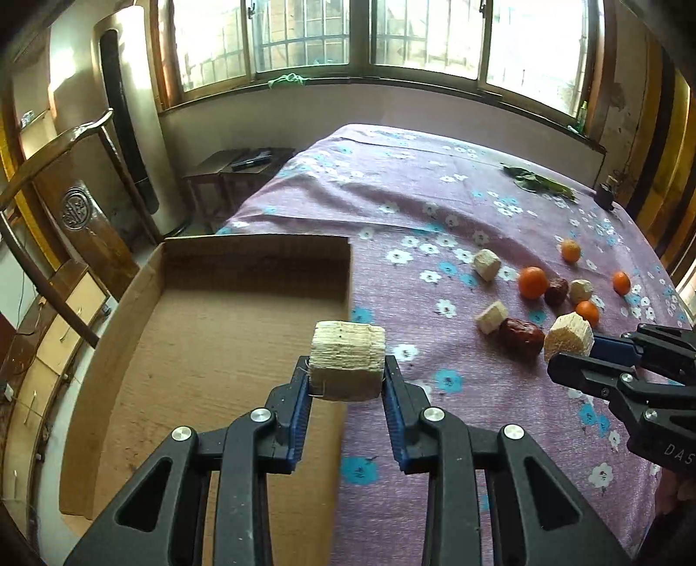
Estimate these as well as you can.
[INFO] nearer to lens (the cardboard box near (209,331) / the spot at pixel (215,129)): the cardboard box near (209,331)
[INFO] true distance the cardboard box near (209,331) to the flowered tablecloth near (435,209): 0.296 m
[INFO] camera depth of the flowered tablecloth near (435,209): 0.322 m
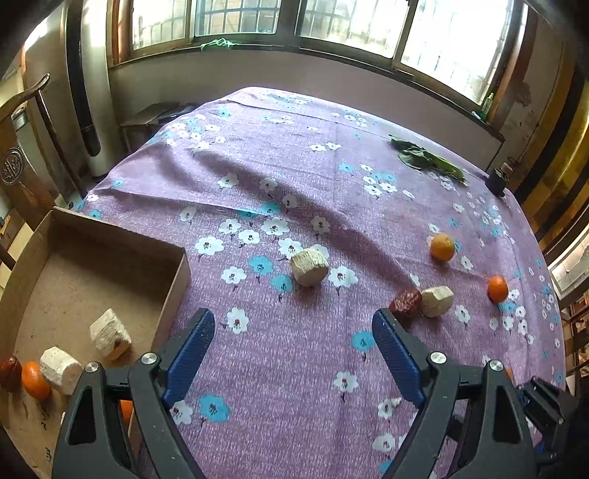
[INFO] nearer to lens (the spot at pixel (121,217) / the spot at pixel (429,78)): the spot at pixel (121,217)
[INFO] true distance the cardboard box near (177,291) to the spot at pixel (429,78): 1.419 m
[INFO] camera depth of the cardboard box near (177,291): 0.153 m
